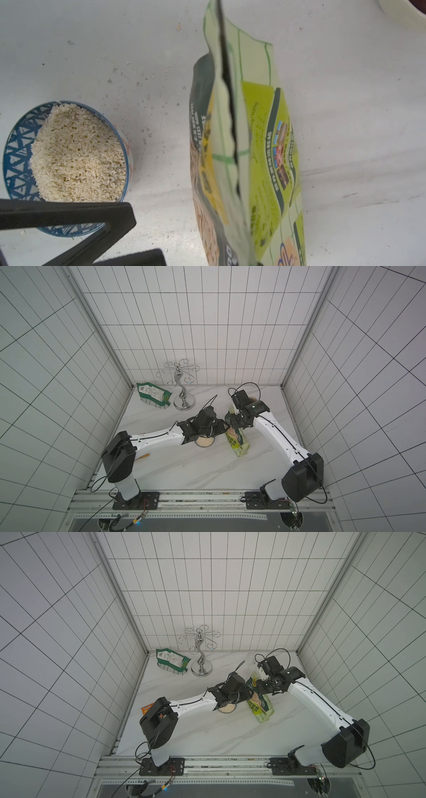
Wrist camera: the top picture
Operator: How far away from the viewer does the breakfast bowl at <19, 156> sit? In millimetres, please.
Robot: 257
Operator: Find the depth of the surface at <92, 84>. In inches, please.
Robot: 11.6
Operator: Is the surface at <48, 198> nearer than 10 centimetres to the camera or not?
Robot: no
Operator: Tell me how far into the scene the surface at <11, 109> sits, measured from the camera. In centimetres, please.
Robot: 31.2
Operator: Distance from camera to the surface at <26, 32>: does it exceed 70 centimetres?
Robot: no
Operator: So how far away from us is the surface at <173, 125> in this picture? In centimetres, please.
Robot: 27.9
